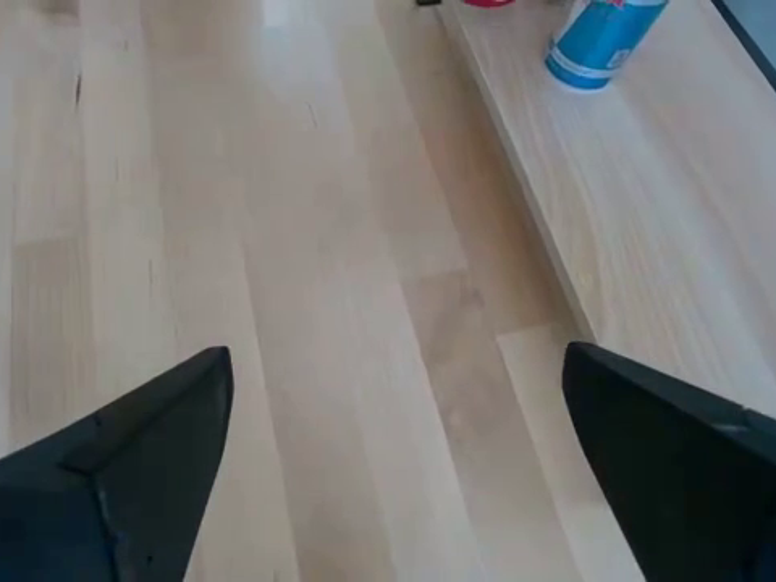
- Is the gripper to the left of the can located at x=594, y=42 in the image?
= Yes
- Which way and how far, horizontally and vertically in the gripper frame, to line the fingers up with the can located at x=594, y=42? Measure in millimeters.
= 143 to the right and 88 up
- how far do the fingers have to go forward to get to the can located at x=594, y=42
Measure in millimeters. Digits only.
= 262
